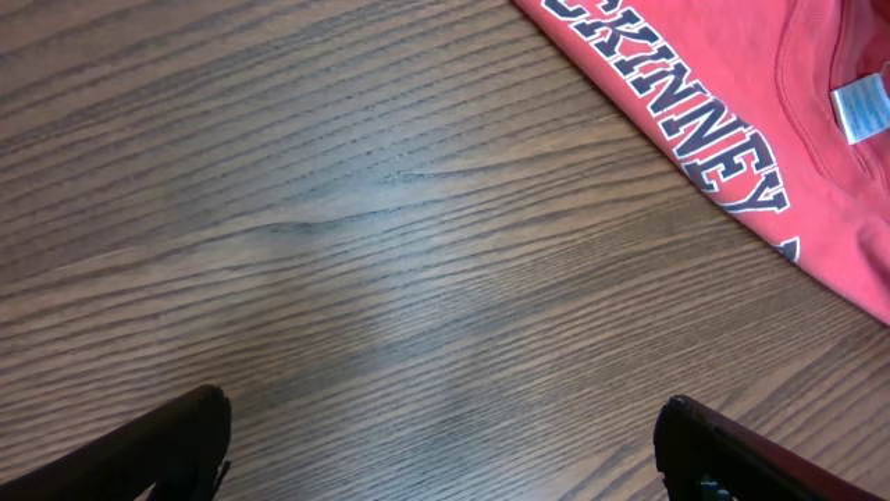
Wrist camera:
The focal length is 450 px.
**Question:** From the wrist camera view, is the red cloth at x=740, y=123 on the gripper's left side? True or false?
**Answer:** false

**Question:** Is the white tag within a radius of 25 centimetres around the gripper fingertips? True or false?
**Answer:** false

**Question:** 40 centimetres forward along the gripper axis — would that still leave it short of the red cloth? True or false?
**Answer:** false

**Question:** In the eye-in-hand camera, how far vertically is the red cloth from the gripper's approach line? A rough figure will do. Say it as you would aloud.
**Answer:** up by three centimetres

